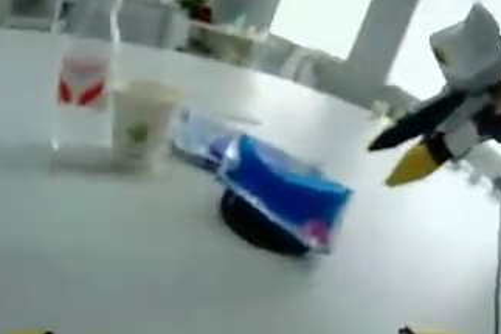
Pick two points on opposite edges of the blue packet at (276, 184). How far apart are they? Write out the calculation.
Real size ≈ 13.3 cm
Opposite edges: (227, 151), (336, 224)
Size in the image = √((336 - 227)² + (224 - 151)²) = 131 px
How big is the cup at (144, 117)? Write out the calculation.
Real size ≈ 9.5 cm
Opposite edges: (142, 169), (147, 83)
Size in the image = √((147 - 142)² + (169 - 83)²) = 86 px
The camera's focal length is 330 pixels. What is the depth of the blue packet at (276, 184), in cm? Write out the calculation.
Depth = focal length × real size / size in the image = 330 × 13.3 / 131 = 33.5 cm
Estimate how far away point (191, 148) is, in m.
0.406
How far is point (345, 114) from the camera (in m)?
1.054
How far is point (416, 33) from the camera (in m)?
2.187
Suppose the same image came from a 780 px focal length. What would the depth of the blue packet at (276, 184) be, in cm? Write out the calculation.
Depth = focal length × real size / size in the image = 780 × 13.3 / 131 = 79.2 cm
